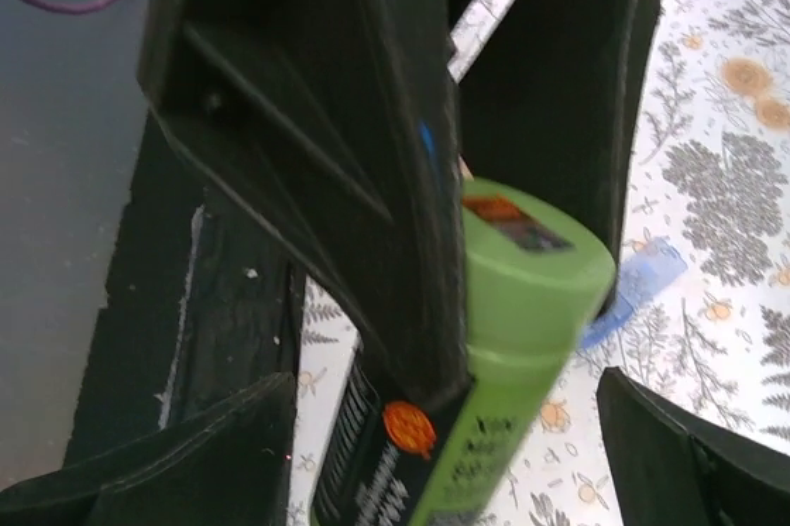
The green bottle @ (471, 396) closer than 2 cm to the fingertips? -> no
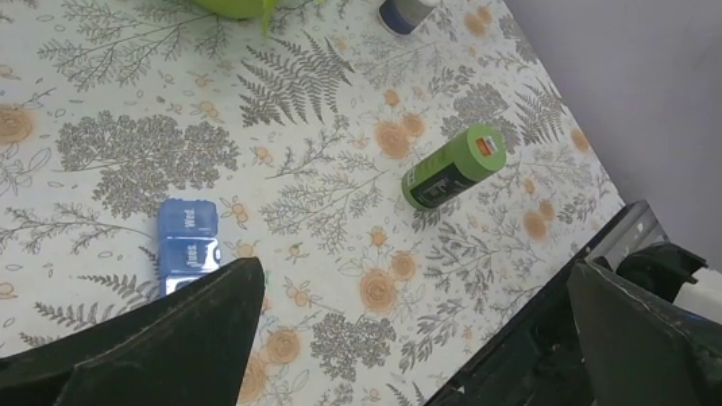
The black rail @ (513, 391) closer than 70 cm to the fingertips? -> yes
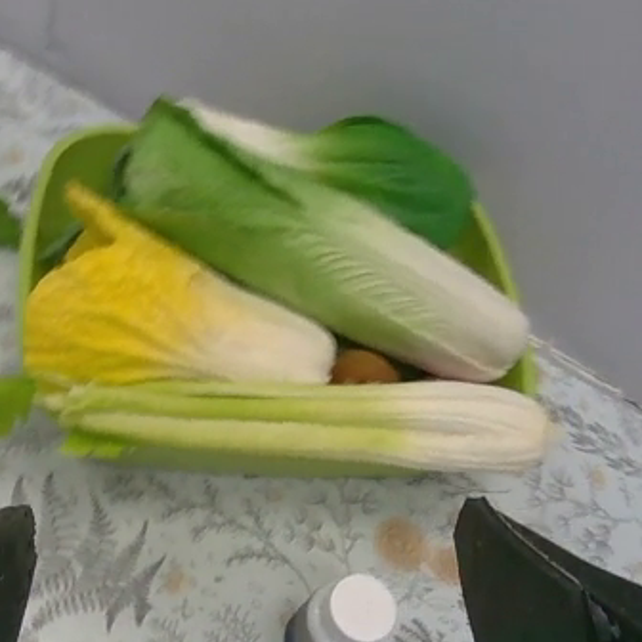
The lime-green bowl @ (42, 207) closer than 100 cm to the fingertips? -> yes
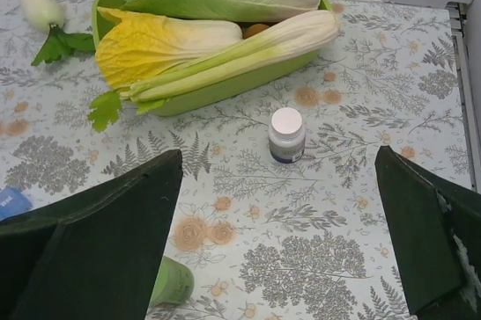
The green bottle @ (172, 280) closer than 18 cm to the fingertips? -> no
